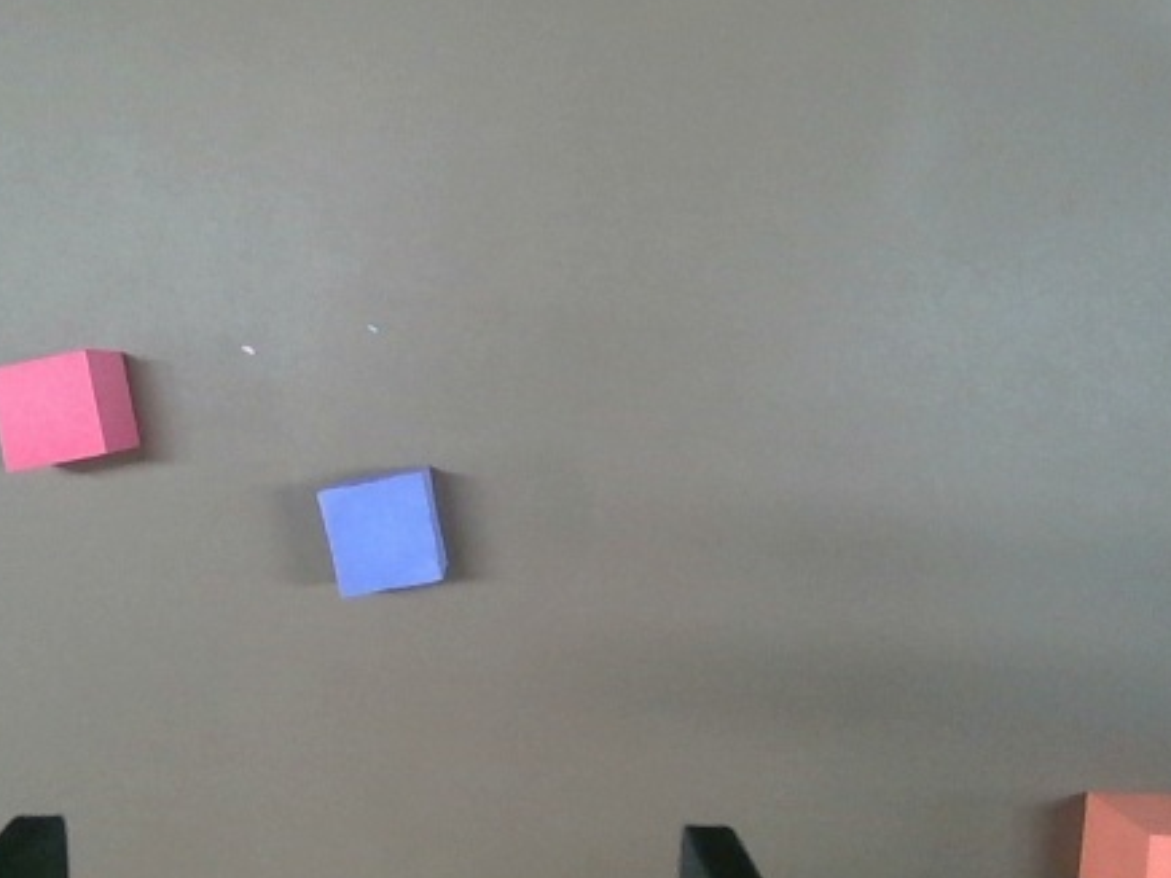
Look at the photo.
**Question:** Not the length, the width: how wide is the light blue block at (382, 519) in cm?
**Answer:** 6.2 cm

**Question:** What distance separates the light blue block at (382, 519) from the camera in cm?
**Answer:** 58.4 cm

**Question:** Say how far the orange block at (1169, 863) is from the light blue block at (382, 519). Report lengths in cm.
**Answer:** 48.0 cm

